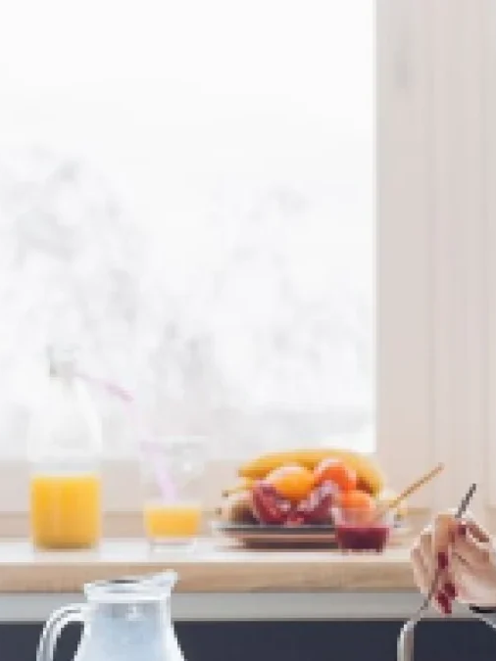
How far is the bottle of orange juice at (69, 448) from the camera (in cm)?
248.2
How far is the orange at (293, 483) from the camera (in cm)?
242.2
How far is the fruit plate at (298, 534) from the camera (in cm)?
238.3
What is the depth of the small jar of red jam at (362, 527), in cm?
232.2
